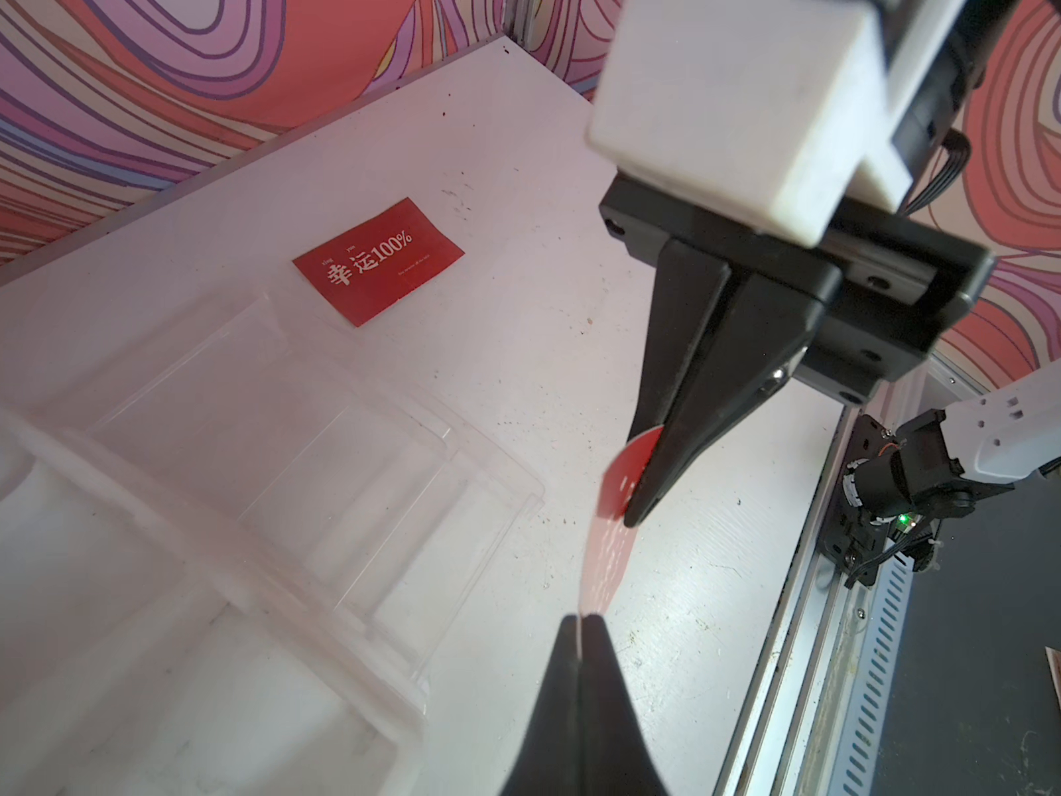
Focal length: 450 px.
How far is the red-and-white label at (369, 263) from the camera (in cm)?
48.8
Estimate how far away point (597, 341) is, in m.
0.516
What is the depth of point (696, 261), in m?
0.135
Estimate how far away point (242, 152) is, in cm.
50.1
